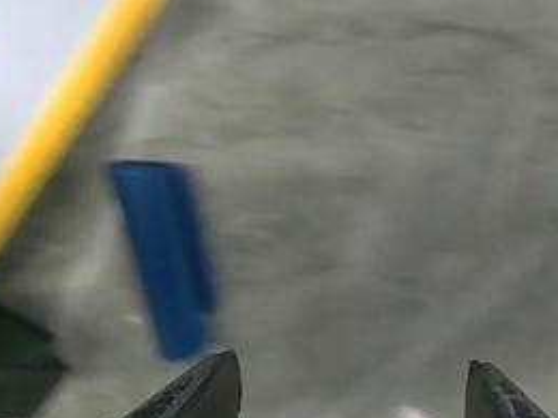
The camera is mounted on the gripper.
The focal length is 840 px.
(1) How far into the scene is the surface at (286, 50), counting from the camera?
[a] 17 cm
[b] 33 cm
Solution: a
(2) Let me know the depth of the surface at (490, 54).
[a] 17 cm
[b] 8 cm
[c] 12 cm
[d] 6 cm
Solution: a
(3) What's the z-distance of the surface at (318, 131) from the camera?
[a] 17 cm
[b] 10 cm
[c] 30 cm
[d] 5 cm
Solution: a
(4) Can you tell how far the surface at (359, 168) is from the camera?
[a] 18 cm
[b] 28 cm
Solution: a
(5) Looking at this photo, is the surface at (202, 33) or the surface at (548, 401) farther from where the picture was taken?
[a] the surface at (202, 33)
[b] the surface at (548, 401)
Solution: b
(6) The surface at (318, 200): less than 12 cm from camera?
[a] No
[b] Yes
Solution: a
(7) Kindly provide the distance between the surface at (548, 401) and the surface at (490, 54).
[a] 9 cm
[b] 4 cm
Solution: a
